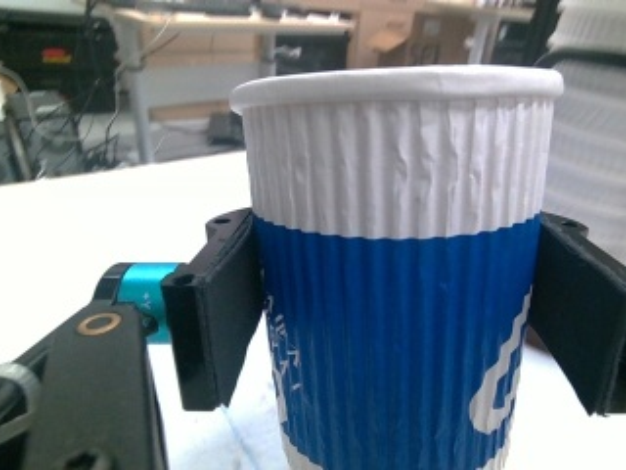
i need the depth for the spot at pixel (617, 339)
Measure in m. roughly 0.066 meters
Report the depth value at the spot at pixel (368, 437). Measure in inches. roughly 3.2 inches
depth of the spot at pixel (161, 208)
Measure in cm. roughly 29.2 centimeters
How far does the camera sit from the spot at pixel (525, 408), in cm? roughly 16.4 centimeters
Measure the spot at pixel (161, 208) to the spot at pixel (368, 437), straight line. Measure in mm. roughly 244 millimeters
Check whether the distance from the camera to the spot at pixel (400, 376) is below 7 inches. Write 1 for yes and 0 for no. 1
